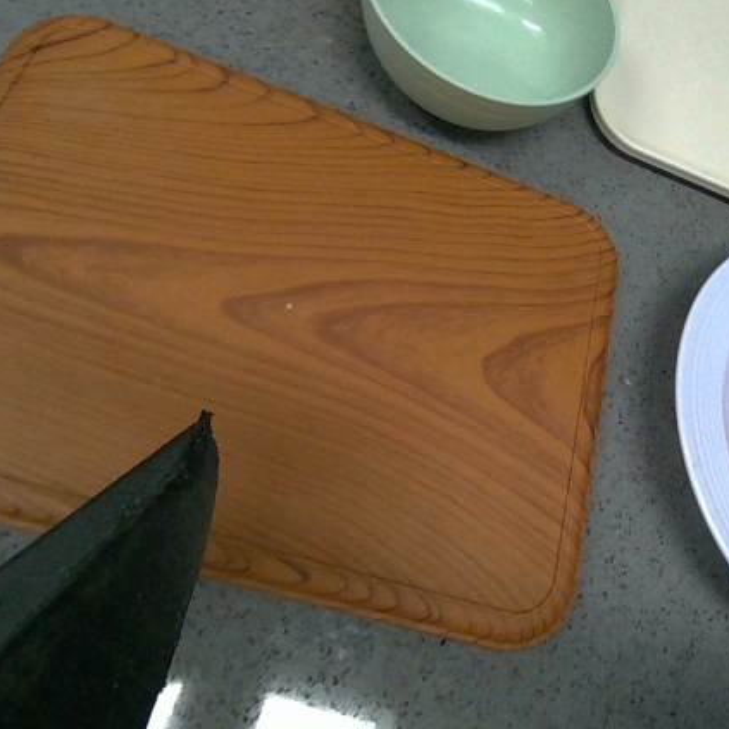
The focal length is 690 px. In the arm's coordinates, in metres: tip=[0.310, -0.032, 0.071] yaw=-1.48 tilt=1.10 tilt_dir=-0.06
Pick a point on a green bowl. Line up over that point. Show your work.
Green bowl: at (488, 9)
Going straight down, the gripper lands at: (313, 626)
Gap right in the image: about 0.058 m
Gap up in the image: about 0.319 m
Image right, in the arm's axes = (cos(yaw), sin(yaw)) = (cos(-1.48), sin(-1.48)) = (0.091, -0.996)
Image up, in the arm's axes = (-sin(yaw), cos(yaw)) = (0.996, 0.091)
Move = gap right * image right + gap up * image up = 0.058 * (0.091, -0.996) + 0.319 * (0.996, 0.091) = (0.323, -0.029) m
Goal = tip + move = (0.310, -0.032) + (0.323, -0.029) = (0.633, -0.061) m
Length of the move = sqrt(0.323^2 + (-0.029)^2) = 0.324 m
Lined up to begin with (within 0.02 m)? 0.324 >= 0.02, so no
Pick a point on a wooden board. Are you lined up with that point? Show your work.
Wooden board: at (147, 236)
Going straight down, the gripper lands at: (313, 626)
Gap right in the image: about -0.087 m
Gap up in the image: about 0.140 m
Image right, in the arm's axes = (cos(yaw), sin(yaw)) = (cos(-1.48), sin(-1.48)) = (0.091, -0.996)
Image up, in the arm's axes = (-sin(yaw), cos(yaw)) = (0.996, 0.091)
Move = gap right * image right + gap up * image up = -0.087 * (0.091, -0.996) + 0.140 * (0.996, 0.091) = (0.132, 0.099) m
Goal = tip + move = (0.310, -0.032) + (0.132, 0.099) = (0.442, 0.067) m
Length of the move = sqrt(0.132^2 + 0.099^2) = 0.165 m
Lined up (within 0.02 m)? 0.165 >= 0.02, so no
